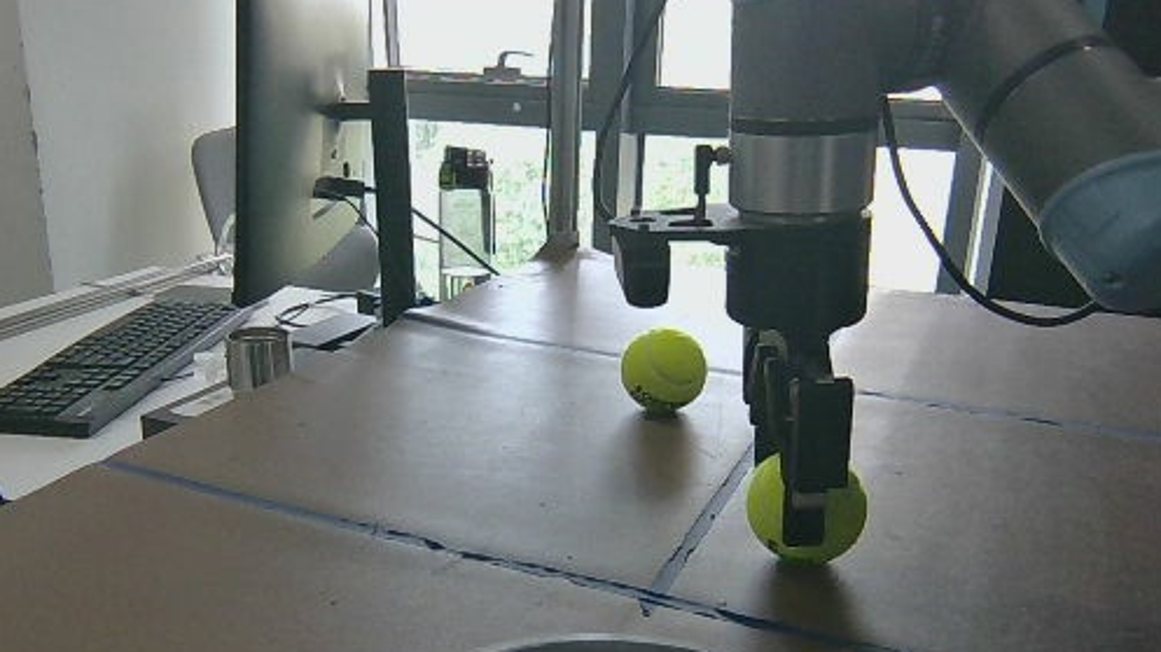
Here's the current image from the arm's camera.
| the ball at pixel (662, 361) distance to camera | 83.4 centimetres |
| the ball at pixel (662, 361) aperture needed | 6.5 centimetres |
